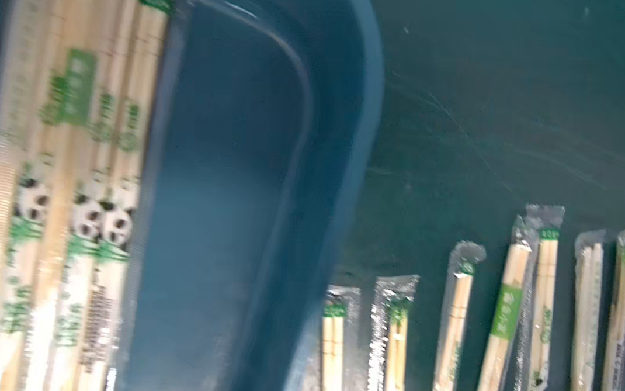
[request] How far into the scene is point (x=518, y=320), counting from the camera?
Options: 0.21 m | 0.29 m
[reply] 0.21 m
[request] How far into the scene is point (x=410, y=7), counting from the camera?
Options: 0.29 m | 0.18 m
[reply] 0.18 m
[request] How far into the scene is point (x=2, y=101), counting from the camera?
Options: 0.09 m | 0.64 m | 0.17 m | 0.33 m
[reply] 0.17 m
[request] How far into the scene is point (x=68, y=28), counting from the camera?
Options: 0.33 m | 0.17 m
[reply] 0.17 m
[request] How far into the scene is point (x=228, y=159), counting from the camera?
Options: 0.04 m | 0.18 m | 0.02 m | 0.08 m
[reply] 0.18 m
[request] How far into the scene is point (x=175, y=189), counting from the camera?
Options: 0.09 m | 0.18 m
[reply] 0.18 m
